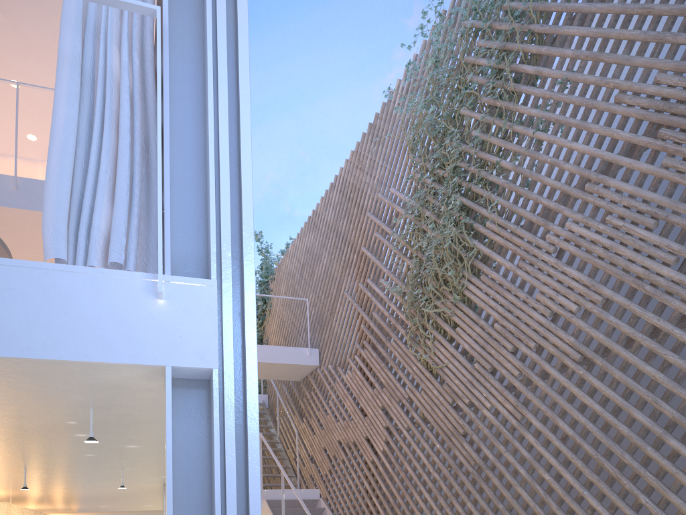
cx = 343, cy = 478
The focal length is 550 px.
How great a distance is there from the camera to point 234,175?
1.05 meters

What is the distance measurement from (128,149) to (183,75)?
0.19m

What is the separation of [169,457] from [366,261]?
12.6 feet

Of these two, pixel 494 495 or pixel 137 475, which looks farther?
pixel 494 495

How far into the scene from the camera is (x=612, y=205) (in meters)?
2.22

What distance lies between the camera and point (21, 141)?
12.4ft

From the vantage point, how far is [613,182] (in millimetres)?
2219

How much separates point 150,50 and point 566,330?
2.01 meters

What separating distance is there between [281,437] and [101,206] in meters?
5.06

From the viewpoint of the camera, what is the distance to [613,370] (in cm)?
222

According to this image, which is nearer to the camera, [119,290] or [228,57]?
[119,290]

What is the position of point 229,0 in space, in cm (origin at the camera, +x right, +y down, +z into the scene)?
(-23, -95, 109)

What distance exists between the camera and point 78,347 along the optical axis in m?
0.91

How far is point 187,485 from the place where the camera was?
100 cm

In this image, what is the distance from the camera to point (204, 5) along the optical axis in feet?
3.59

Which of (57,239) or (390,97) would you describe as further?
(390,97)

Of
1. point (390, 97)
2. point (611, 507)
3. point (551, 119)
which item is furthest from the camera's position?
point (390, 97)

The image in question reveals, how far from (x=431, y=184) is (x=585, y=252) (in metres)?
1.45

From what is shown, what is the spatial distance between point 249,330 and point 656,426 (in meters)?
1.70

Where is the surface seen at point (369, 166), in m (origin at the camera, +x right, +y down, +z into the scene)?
(0.21, -2.47, 4.37)

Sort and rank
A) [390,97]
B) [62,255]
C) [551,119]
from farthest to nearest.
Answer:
1. [390,97]
2. [551,119]
3. [62,255]

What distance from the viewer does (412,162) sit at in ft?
11.7

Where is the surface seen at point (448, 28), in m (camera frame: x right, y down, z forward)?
(0.66, -2.82, 3.45)
